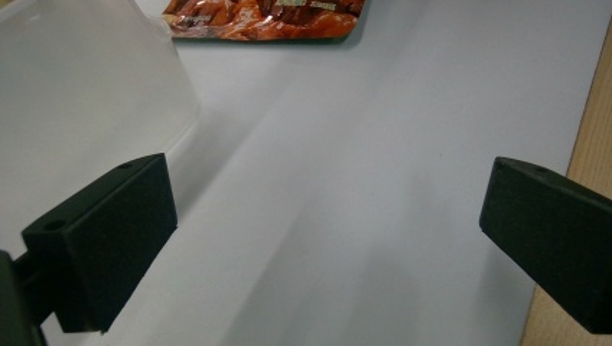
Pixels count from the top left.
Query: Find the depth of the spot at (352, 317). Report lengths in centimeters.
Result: approx. 11.9 centimeters
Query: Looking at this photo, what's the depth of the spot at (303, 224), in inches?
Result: approx. 5.6 inches
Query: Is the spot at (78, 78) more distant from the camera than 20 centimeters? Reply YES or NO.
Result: NO
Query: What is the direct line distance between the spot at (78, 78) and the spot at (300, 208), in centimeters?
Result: approx. 10.6 centimeters
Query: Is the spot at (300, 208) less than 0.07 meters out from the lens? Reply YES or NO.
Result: NO
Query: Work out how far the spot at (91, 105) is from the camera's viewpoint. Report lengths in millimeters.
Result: approx. 131 millimeters
